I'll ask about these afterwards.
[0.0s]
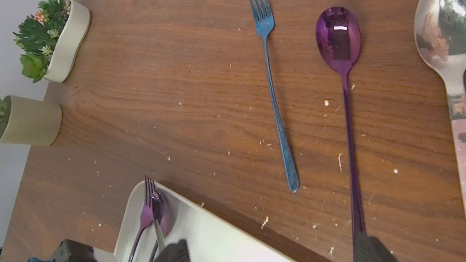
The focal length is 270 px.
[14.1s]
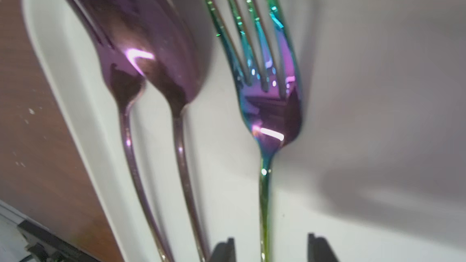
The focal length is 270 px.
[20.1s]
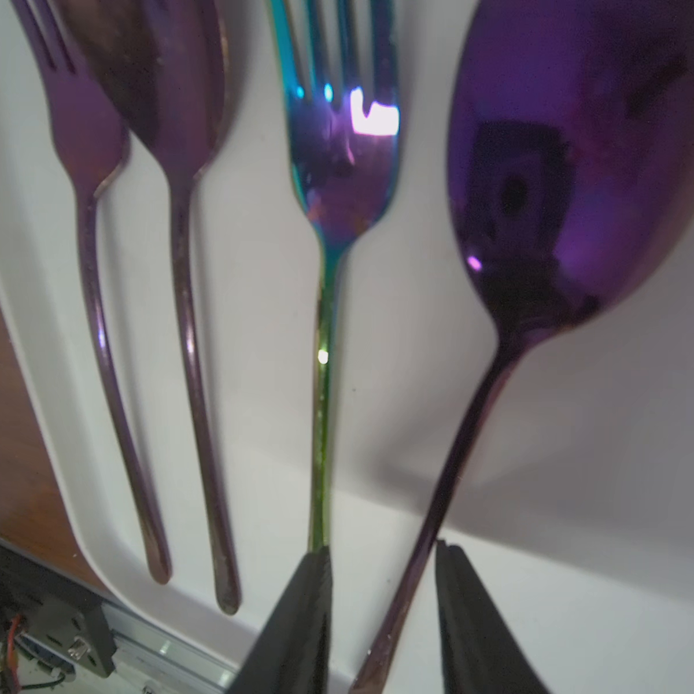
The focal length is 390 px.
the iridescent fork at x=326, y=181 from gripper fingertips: 84mm.
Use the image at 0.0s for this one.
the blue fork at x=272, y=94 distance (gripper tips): 192mm.
